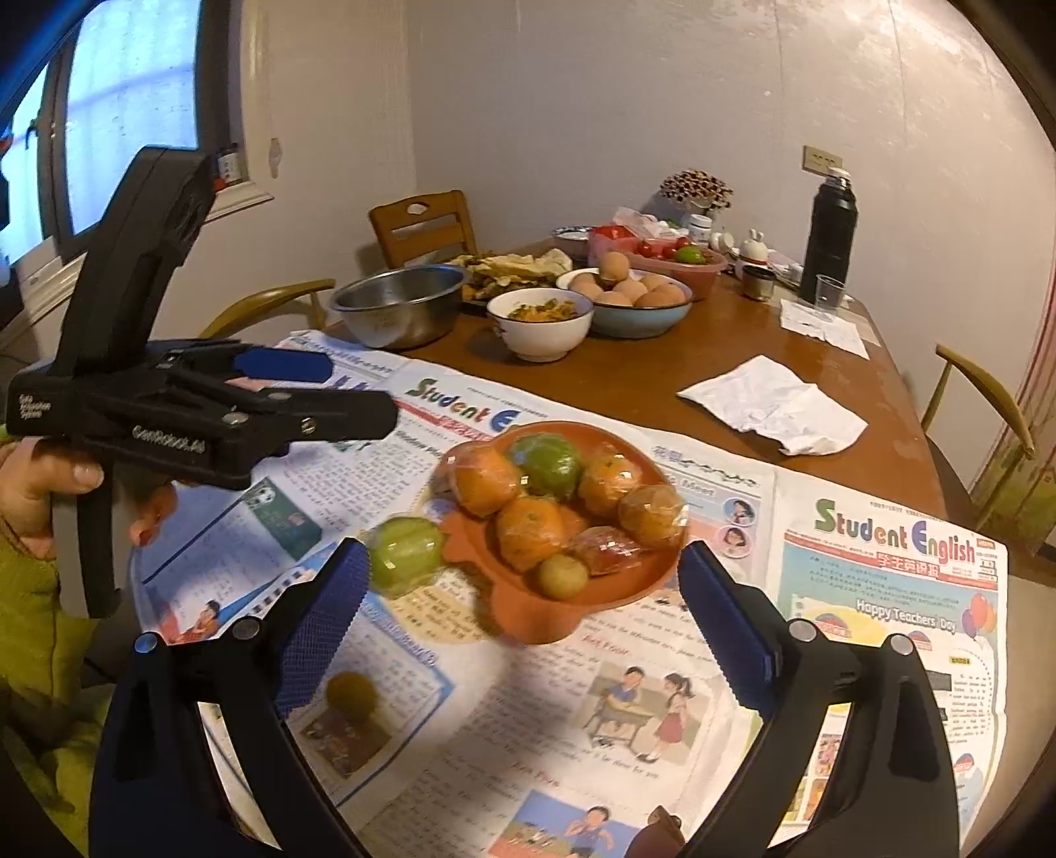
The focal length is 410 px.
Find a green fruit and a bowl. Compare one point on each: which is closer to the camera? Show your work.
Green fruit: pixel (552, 466), depth ~ 25.1 cm
Bowl: pixel (404, 308), depth ~ 42.2 cm
Comparison: 25.1 < 42.2
Closer: green fruit
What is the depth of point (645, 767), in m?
0.14
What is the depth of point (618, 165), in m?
0.98
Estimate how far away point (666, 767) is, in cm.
13.3
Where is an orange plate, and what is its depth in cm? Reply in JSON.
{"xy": [529, 618], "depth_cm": 18.1}
